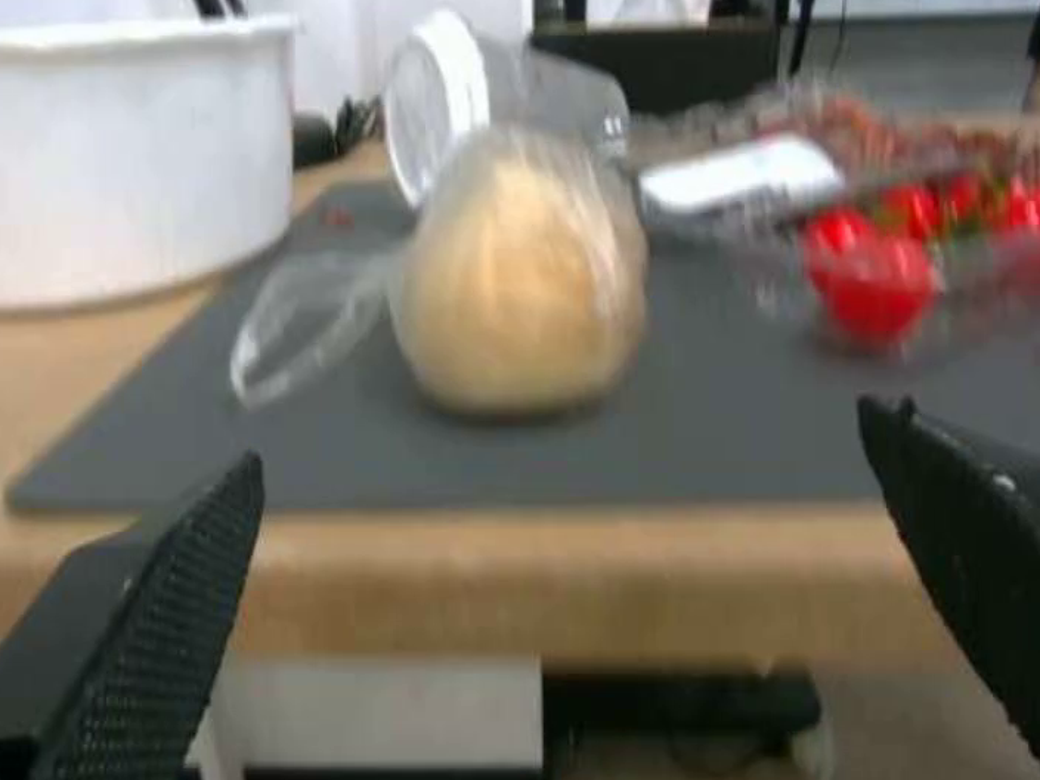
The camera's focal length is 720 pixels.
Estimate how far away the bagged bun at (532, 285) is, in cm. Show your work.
True size ≈ 7.5 cm
Endpoints: (415, 236), (641, 331)
Size in the image = √((641 - 415)² + (331 - 236)²) = 245 px
Distance = focal length × true size / size in the image = 720 × 7.5 / 245 = 22.0 cm
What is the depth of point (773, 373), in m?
0.250
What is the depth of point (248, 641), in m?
0.181
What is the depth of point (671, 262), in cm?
35.3
